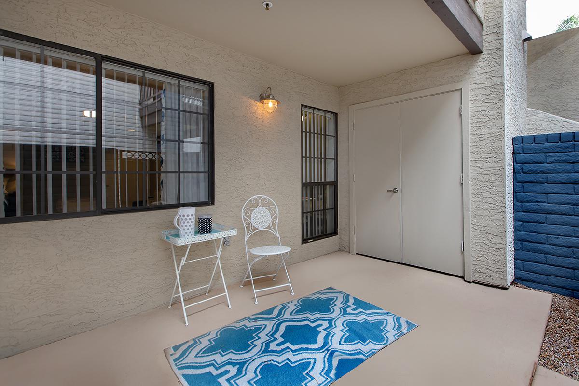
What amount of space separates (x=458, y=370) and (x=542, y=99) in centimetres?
458

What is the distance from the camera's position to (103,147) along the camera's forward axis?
93.7 inches

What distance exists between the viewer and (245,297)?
9.41ft

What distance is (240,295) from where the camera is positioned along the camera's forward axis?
2.95 m

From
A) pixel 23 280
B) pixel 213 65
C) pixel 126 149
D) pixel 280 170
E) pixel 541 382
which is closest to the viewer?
pixel 541 382

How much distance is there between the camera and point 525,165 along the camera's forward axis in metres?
3.17

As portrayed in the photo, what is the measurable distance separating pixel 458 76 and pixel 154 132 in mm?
3552

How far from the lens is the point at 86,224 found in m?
2.25

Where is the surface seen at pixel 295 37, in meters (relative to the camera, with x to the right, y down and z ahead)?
(0.06, -1.65, 2.88)

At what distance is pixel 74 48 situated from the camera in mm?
2195

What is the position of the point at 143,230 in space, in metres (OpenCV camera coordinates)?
(-1.36, 0.35, 2.54)

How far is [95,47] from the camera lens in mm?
2283

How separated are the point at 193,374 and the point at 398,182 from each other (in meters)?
3.35

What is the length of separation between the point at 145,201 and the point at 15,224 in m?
0.90

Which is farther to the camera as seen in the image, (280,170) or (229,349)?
(280,170)

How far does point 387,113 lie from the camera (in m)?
3.97

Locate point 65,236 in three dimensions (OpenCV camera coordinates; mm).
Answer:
(-1778, 343, 2158)

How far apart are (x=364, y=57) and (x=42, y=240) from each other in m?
3.71

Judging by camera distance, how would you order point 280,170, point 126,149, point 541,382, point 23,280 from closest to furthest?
point 541,382, point 23,280, point 126,149, point 280,170

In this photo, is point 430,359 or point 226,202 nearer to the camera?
point 430,359

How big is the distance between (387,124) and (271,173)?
6.11 ft

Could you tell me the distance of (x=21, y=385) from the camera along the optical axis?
165 centimetres

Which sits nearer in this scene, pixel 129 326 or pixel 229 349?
pixel 229 349
